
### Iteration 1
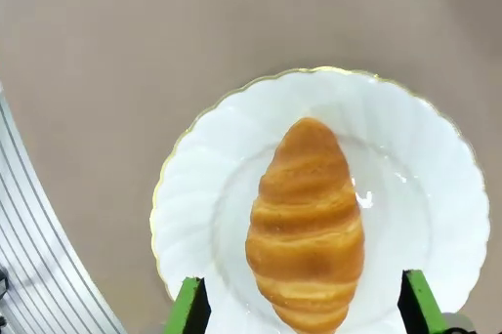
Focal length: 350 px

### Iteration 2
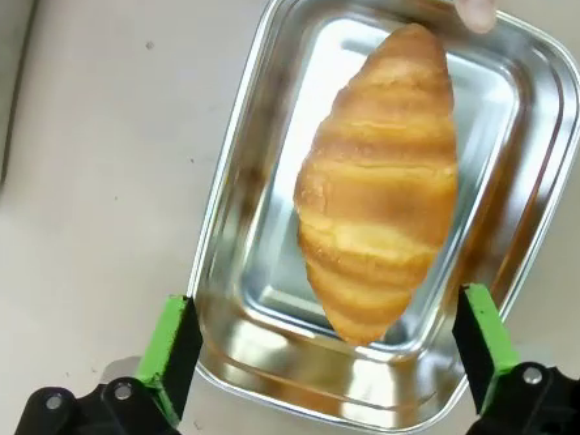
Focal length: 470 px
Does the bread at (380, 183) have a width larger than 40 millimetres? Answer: yes
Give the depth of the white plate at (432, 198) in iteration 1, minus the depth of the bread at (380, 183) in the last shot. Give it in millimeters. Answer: 31 millimetres
